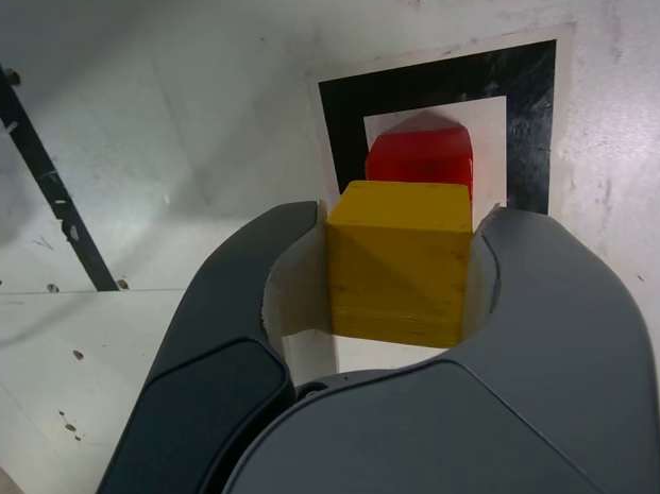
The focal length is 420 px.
For the log: distance between the surface at [16, 99] and the surface at [295, 174]? Tell me briefly.
=> Straight line: 16.4 centimetres.
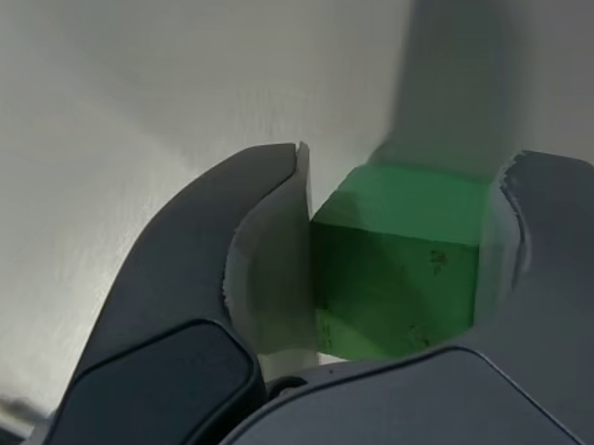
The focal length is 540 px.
For the log: distance between the surface at [163, 28] and the surface at [122, 422]? Tell me briefly.
=> Straight line: 14.0 centimetres.
